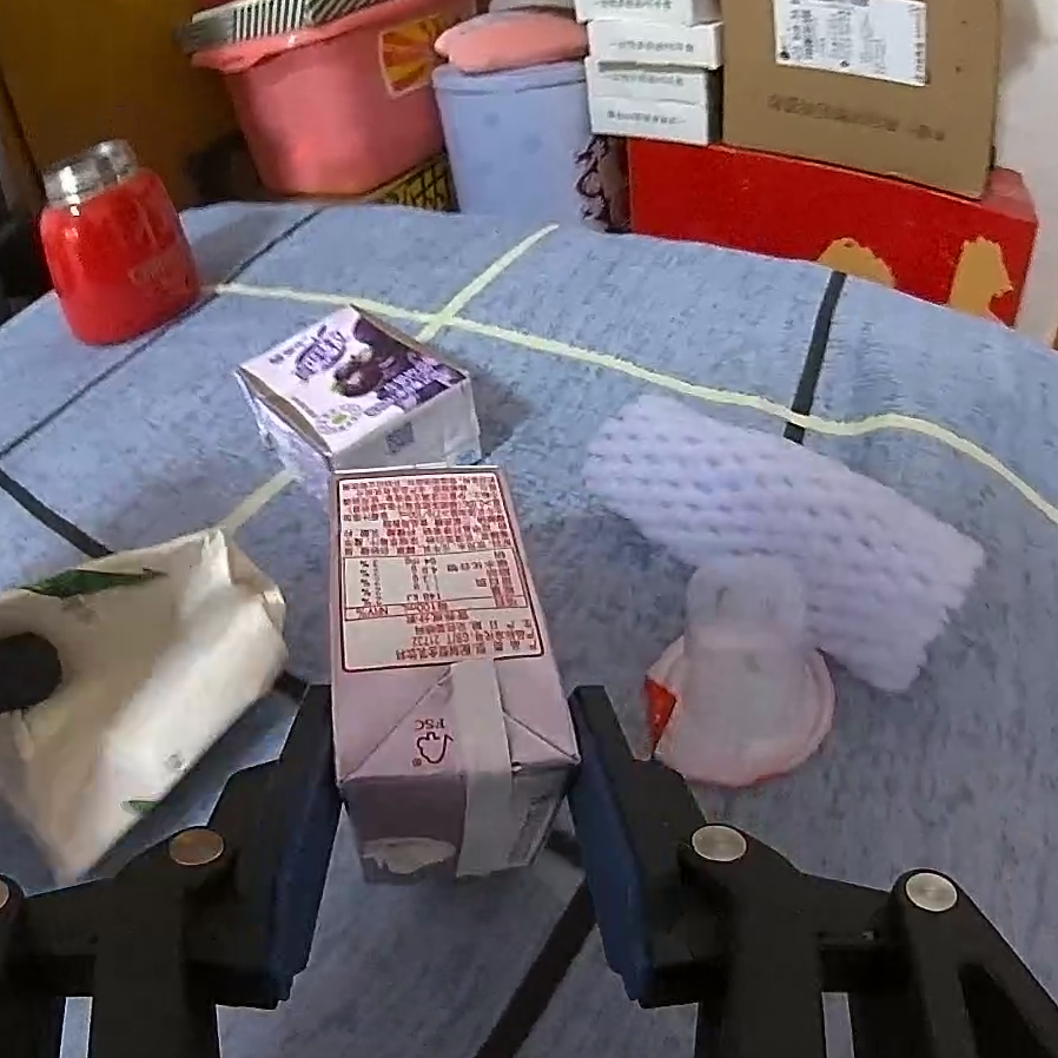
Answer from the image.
<question>Please compare the purple milk carton located at [456, 748] and the red metal can located at [116, 249] and say which is nearer to the camera.</question>
<answer>the purple milk carton</answer>
<question>length the purple milk carton located at [456, 748] please
Answer in millimetres.</question>
<answer>80 mm</answer>
<question>Does the purple milk carton located at [456, 748] measure less than 80 mm from side to side? Reply YES or NO.</question>
<answer>YES</answer>
